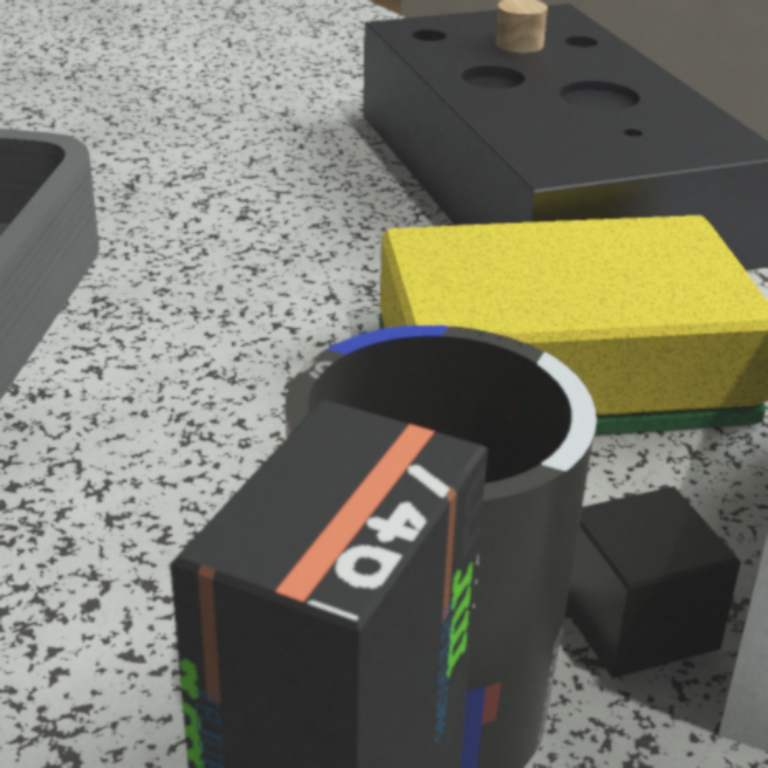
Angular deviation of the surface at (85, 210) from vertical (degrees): 0
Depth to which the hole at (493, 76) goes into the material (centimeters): 0.4
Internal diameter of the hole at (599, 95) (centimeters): 2.9
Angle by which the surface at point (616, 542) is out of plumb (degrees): 90
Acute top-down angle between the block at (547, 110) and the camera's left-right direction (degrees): 71
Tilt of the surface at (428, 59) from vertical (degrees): 90
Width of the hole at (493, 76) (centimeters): 2.3
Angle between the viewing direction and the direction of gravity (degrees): 56
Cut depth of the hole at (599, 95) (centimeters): 0.3
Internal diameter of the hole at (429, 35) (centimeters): 1.4
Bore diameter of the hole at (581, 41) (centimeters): 1.3
